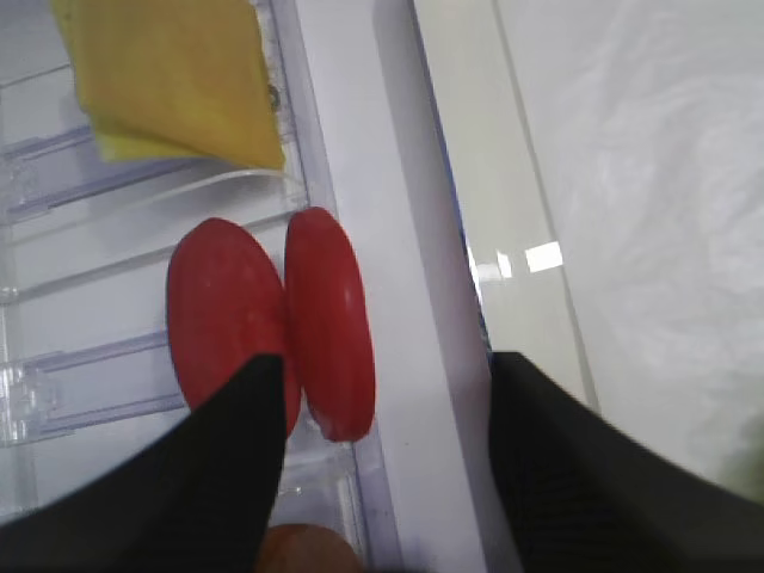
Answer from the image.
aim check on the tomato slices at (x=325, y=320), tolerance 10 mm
No.

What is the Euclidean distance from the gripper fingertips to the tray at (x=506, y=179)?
138 mm.

